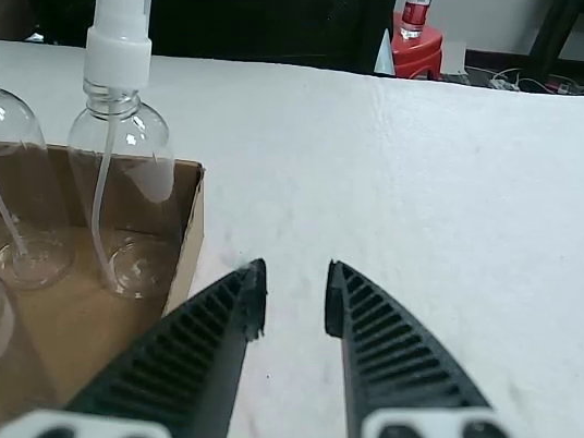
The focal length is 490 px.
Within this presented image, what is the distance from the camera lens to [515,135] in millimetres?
503

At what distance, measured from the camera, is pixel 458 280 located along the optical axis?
0.341 metres

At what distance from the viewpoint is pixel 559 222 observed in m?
0.403

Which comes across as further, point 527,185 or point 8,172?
point 527,185

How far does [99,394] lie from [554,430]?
0.859 ft

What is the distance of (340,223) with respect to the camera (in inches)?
14.69

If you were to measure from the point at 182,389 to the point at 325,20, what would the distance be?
2.061ft

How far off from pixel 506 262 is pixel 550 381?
95 millimetres

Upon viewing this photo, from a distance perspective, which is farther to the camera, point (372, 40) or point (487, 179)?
point (372, 40)

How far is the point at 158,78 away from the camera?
0.512m

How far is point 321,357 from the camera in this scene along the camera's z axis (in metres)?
0.294

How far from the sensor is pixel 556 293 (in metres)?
0.343

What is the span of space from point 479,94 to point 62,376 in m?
0.505

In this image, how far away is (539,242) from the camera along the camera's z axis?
382mm

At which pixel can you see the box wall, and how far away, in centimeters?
(186,235), 27.2 centimeters

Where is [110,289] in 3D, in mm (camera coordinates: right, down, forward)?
(-112, 43, 305)

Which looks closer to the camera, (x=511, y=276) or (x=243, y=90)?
(x=511, y=276)

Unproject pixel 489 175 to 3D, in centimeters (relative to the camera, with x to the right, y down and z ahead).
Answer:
(17.7, -3.9, 44.1)
